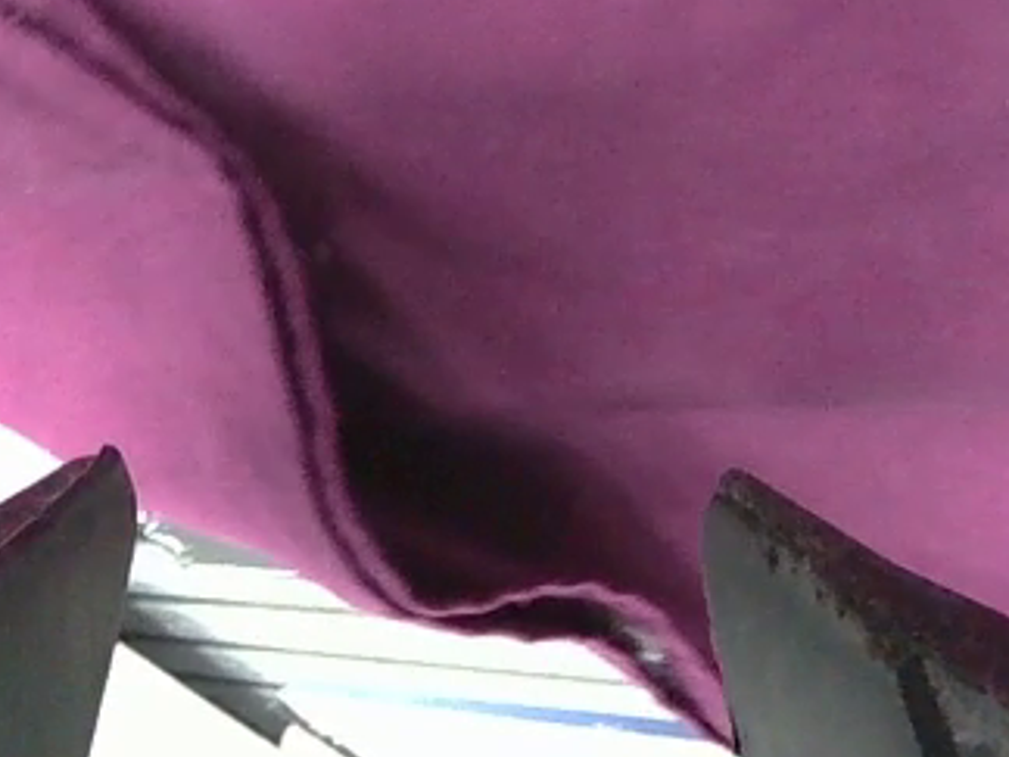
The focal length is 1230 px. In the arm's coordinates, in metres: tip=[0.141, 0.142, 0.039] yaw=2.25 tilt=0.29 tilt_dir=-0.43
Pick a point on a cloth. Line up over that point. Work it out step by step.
Cloth: pixel (76, 278)
Going straight down, the gripper lands at: (450, 346)
Offset right in the image ≈ -0.049 m
Offset up in the image ≈ 0.004 m
Image right, in the arm's axes = (cos(yaw), sin(yaw)) = (cos(2.25), sin(2.25)) = (-0.628, 0.778)
Image up, in the arm's axes = (-sin(yaw), cos(yaw)) = (-0.778, -0.628)
Move = offset right * image right + offset up * image up = -0.049 * (-0.628, 0.778) + 0.004 * (-0.778, -0.628) = (0.028, -0.041) m
Goal = tip + move = (0.141, 0.142) + (0.028, -0.041) = (0.169, 0.101) m
Distance to move = sqrt(0.028^2 + (-0.041)^2) = 0.050 m
Lined up already (within 0.02 m)? 0.050 >= 0.02, so no
